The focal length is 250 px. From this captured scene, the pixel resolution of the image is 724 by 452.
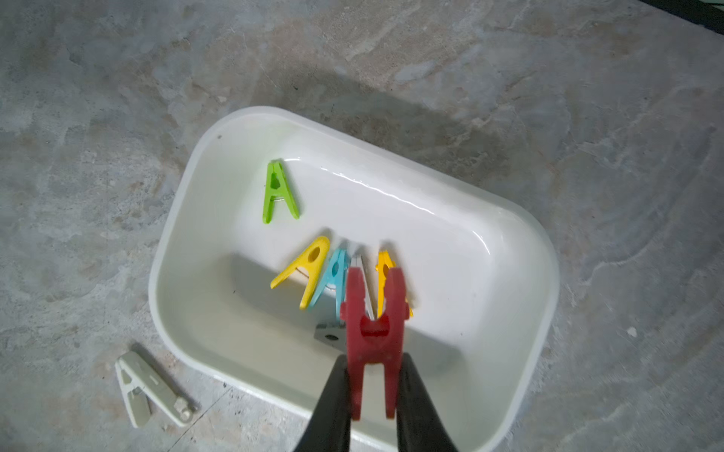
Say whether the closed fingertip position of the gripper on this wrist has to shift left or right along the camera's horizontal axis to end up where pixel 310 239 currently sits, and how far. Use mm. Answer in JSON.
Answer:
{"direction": "left", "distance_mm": 51}

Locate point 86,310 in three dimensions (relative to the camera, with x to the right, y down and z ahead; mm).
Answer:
(-246, 71, 222)

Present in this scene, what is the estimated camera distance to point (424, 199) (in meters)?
0.212

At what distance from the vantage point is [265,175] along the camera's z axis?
0.221 meters

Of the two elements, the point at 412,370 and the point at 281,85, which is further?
the point at 281,85

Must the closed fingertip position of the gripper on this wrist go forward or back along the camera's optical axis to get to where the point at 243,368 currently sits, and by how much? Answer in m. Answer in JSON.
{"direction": "forward", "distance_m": 0.073}

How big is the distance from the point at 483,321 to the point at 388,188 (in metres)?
0.129

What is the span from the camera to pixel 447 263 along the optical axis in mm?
220

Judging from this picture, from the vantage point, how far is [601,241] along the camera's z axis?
0.731 feet

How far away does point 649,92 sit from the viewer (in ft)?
0.734

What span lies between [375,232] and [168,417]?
0.780 ft

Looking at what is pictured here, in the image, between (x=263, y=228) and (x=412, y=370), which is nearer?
(x=412, y=370)

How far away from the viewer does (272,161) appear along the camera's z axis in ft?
0.720

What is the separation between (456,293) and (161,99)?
30.1cm

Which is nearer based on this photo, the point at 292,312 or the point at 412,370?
the point at 412,370

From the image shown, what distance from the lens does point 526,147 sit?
223 millimetres

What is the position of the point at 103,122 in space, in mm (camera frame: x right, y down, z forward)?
(-231, -82, 221)

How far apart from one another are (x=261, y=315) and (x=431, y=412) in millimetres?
189

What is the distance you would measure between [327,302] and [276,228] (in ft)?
0.244

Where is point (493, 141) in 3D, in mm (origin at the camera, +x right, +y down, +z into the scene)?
(109, -67, 223)

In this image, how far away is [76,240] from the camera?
0.221 meters

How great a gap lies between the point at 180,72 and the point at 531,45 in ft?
1.012

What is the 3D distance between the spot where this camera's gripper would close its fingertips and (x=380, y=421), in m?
0.104

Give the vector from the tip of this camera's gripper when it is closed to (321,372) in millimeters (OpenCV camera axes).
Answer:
(-36, 55, 98)

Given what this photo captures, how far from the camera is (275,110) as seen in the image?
0.164 meters
